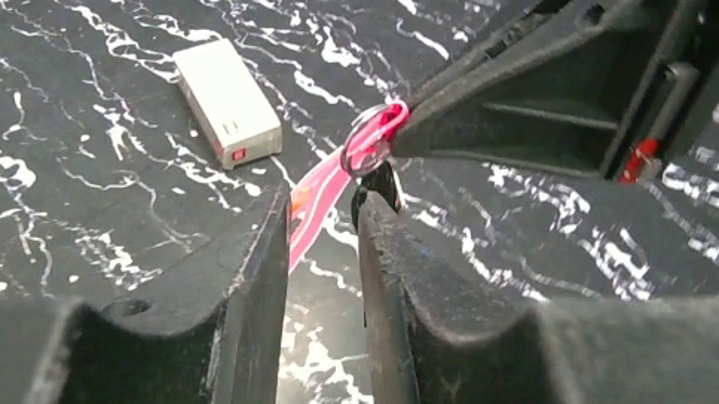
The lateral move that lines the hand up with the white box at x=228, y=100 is 8.7 cm to the left.
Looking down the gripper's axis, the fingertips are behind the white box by 25.8 cm.
